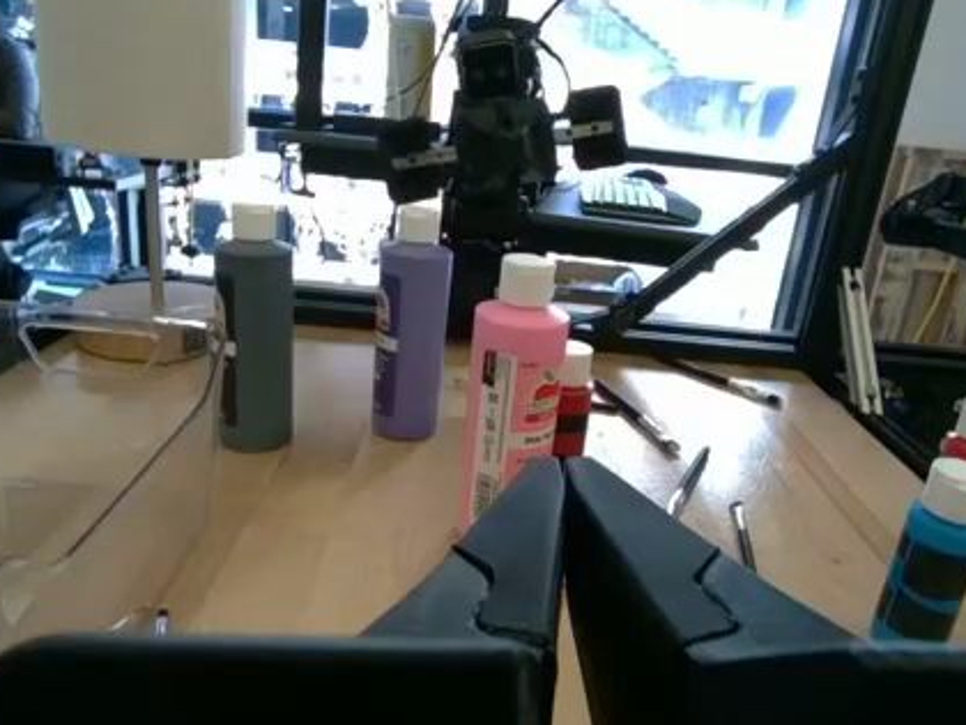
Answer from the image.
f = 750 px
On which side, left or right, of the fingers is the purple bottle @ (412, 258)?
left

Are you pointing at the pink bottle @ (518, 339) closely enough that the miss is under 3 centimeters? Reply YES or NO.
NO

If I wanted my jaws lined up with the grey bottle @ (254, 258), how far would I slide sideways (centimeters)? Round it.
15 centimeters left

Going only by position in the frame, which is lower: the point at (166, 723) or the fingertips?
the point at (166, 723)

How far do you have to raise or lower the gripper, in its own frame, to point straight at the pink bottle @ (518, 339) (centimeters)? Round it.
6 centimeters down

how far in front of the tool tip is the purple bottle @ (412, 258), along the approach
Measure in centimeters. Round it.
38 centimeters

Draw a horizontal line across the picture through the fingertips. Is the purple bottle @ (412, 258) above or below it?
above

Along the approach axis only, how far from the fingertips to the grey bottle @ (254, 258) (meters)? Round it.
0.35 meters

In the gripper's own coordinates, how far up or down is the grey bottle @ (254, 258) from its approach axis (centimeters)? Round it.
4 centimeters down

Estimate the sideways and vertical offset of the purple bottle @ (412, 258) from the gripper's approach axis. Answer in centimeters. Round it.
6 centimeters left and 5 centimeters down

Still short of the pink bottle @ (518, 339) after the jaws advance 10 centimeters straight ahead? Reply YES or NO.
YES

